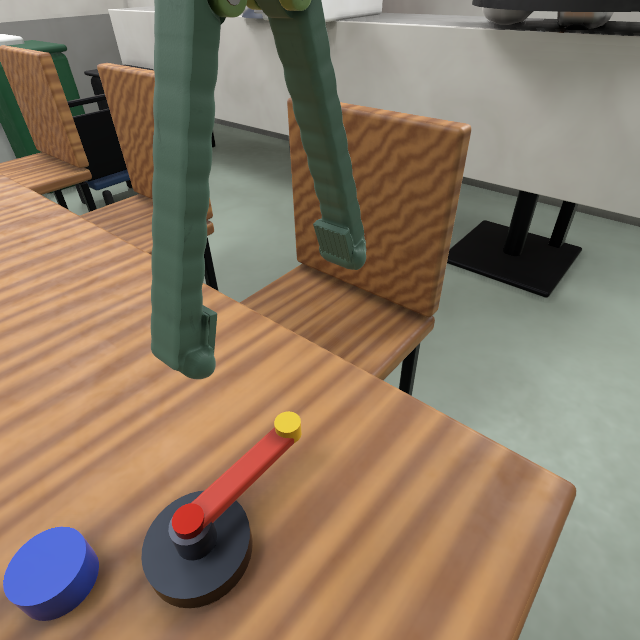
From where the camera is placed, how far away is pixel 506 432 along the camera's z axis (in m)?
1.439

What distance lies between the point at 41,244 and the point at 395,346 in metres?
0.808

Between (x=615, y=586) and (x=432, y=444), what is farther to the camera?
(x=615, y=586)

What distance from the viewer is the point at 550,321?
6.169ft

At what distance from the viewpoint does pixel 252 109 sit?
110.01 inches

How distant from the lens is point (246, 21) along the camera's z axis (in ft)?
8.164

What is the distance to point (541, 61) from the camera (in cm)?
169.3

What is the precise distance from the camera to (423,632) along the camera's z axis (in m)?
0.371

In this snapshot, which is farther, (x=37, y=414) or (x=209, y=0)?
(x=37, y=414)

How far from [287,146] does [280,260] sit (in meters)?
1.918

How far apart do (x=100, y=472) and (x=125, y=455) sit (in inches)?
1.19

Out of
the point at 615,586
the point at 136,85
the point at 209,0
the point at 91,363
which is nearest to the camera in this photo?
the point at 209,0

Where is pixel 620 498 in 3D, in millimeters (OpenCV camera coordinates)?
(859, 510, 1254)

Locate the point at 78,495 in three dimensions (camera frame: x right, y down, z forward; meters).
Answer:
(-0.262, 0.190, 0.475)

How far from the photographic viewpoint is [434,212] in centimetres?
94.8

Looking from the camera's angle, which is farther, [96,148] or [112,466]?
[96,148]

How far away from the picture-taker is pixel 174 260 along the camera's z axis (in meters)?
0.232

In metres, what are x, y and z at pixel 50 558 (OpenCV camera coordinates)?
(-0.240, 0.212, 0.390)

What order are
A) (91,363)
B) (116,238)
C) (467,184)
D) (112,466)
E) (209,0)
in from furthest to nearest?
(467,184) → (116,238) → (91,363) → (112,466) → (209,0)

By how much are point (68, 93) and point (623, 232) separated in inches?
140.27

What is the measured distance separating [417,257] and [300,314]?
0.334m

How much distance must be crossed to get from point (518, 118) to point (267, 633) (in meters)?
2.042

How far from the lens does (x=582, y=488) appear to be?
1.281 metres
